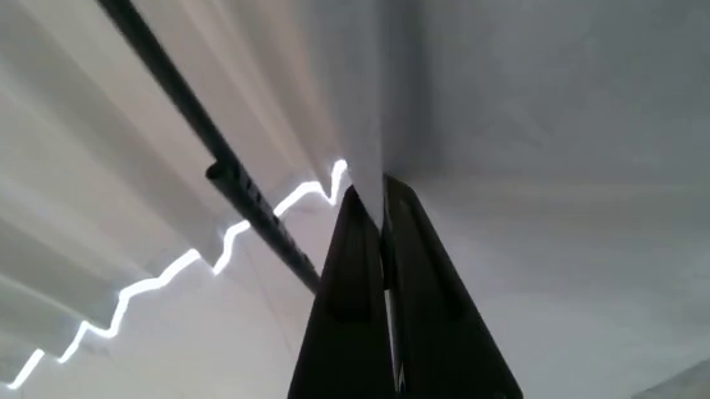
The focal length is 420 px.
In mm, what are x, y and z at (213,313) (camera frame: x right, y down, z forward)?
(-396, 317, 1122)

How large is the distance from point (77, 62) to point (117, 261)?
0.577m

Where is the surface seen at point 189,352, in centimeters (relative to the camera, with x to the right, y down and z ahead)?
(-44.0, 40.5, 106.8)

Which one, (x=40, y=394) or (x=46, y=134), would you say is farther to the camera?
(x=40, y=394)

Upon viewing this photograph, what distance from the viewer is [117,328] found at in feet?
3.793

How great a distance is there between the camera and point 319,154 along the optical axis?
1.219m

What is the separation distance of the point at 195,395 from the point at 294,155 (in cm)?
68.2

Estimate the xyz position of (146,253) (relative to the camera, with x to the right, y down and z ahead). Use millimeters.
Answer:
(-611, 159, 1174)

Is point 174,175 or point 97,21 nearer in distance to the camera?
point 97,21

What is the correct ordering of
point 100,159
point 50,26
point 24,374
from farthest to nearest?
1. point 24,374
2. point 100,159
3. point 50,26

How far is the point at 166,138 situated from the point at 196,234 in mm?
325

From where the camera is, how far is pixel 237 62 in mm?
951

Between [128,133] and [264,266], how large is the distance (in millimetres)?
498

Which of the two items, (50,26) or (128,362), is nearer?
(50,26)

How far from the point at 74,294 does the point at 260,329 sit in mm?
535

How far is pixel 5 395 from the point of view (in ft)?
3.630

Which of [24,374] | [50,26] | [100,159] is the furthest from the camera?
[24,374]

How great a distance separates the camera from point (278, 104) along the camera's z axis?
3.464ft

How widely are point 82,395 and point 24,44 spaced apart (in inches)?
34.67

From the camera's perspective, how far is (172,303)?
1.168 metres

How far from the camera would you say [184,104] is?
1.017 feet

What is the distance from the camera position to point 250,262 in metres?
1.197

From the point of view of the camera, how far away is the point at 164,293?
46.92 inches
